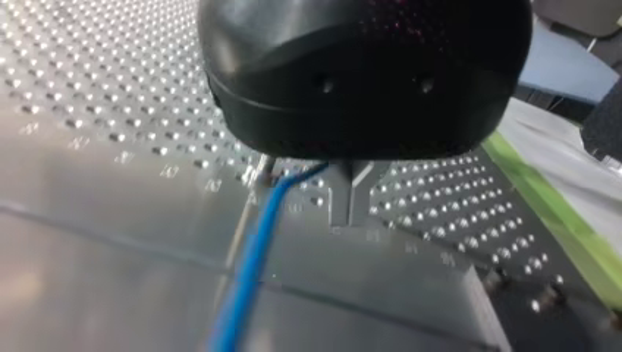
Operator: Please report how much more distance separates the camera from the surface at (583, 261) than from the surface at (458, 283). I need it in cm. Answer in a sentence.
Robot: It's 7.2 cm deeper.
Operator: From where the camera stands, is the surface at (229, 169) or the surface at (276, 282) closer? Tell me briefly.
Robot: Looks like the surface at (276, 282).
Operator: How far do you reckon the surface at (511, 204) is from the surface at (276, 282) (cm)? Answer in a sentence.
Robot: The distance is about 22.1 cm.
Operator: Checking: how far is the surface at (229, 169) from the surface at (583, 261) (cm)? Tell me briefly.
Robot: approx 22.3 cm
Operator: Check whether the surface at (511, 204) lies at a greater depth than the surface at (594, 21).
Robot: no
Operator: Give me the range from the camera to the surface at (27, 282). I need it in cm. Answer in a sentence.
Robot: Its depth is about 12.7 cm.
